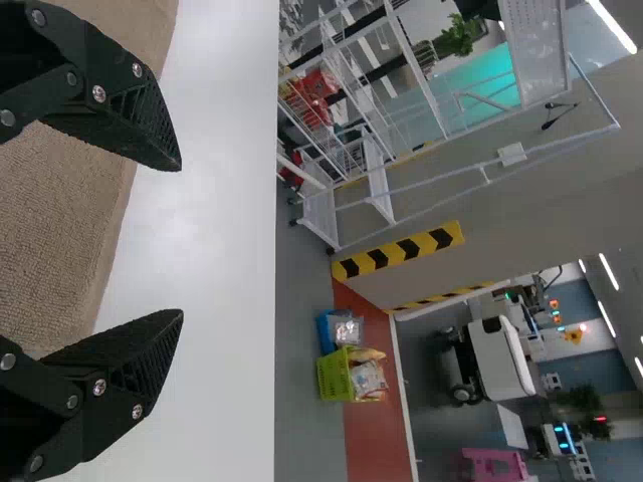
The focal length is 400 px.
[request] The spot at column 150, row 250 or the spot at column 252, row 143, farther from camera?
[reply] spot at column 252, row 143
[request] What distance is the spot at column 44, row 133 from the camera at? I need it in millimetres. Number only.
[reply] 268
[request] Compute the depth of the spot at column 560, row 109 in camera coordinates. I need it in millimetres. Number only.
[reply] 1999
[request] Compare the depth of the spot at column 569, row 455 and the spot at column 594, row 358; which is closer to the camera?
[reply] spot at column 569, row 455
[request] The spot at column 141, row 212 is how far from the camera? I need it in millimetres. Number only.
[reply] 318
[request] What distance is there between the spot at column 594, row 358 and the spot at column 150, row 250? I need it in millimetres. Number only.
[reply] 13331
